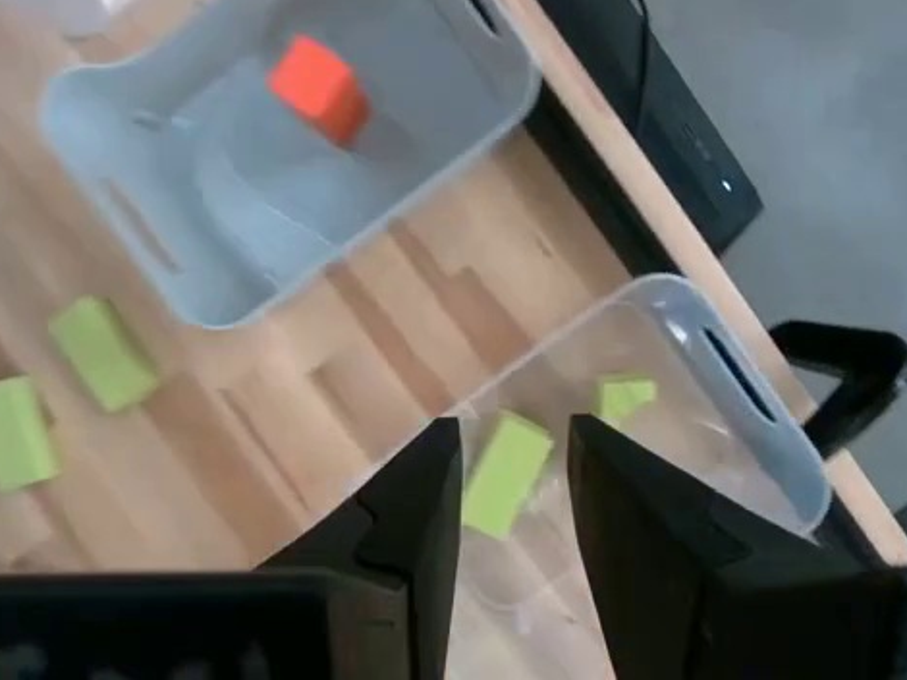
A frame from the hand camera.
**Question:** lateral offset of the lime green bar at pixel column 6, row 408 from the end effector's fingertips.
**Answer:** 11 inches to the left

**Question:** how much further forward from fingertips to the lime green bar at pixel column 6, row 408
**Answer:** 9 inches

**Question:** How far do the fingertips need to slide left or right to match up with the green block at pixel column 112, row 368?
**Answer:** 8 inches to the left

**Question:** In this image, is the red-orange cube at pixel column 315, row 82 less than 4 inches from the tips of the fingers? Yes or no?
**Answer:** no

**Question:** Give me the range from the camera to the green block at pixel column 112, row 368.
**Answer:** 14 inches

